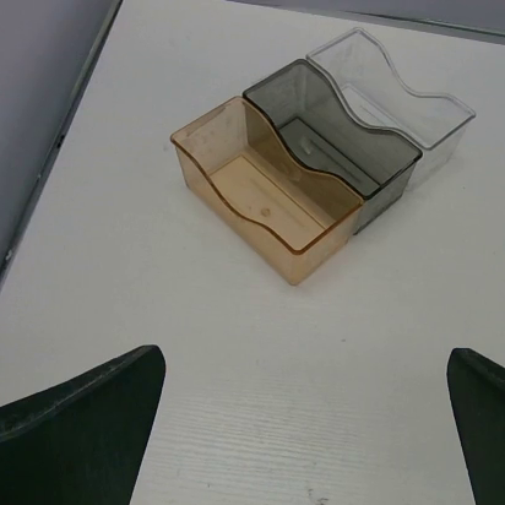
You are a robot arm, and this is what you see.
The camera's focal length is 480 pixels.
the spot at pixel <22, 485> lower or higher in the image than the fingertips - lower
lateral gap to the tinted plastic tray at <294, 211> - 2.3 cm left
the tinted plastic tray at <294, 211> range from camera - 45.6 cm
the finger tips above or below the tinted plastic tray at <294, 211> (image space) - below
